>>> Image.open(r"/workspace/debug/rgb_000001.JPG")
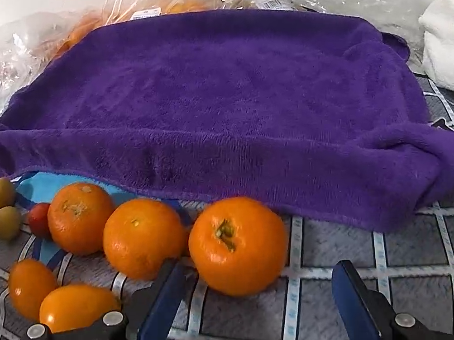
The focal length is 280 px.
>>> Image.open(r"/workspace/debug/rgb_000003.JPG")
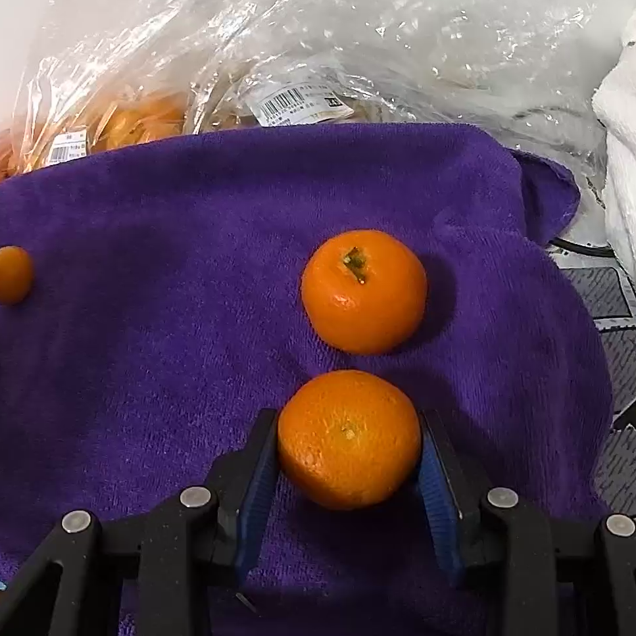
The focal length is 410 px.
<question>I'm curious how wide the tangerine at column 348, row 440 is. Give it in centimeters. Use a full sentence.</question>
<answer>A gripper closing on the tangerine at column 348, row 440 needs an opening of about 3.8cm.</answer>
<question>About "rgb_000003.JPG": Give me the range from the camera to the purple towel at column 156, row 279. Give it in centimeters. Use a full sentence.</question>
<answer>The estimated depth of the purple towel at column 156, row 279 from the camera is 17.3cm.</answer>
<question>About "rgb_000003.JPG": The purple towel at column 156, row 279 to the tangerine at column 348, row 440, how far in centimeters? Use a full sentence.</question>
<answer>The distance separating the purple towel at column 156, row 279 and the tangerine at column 348, row 440 is roughly 12.7cm.</answer>
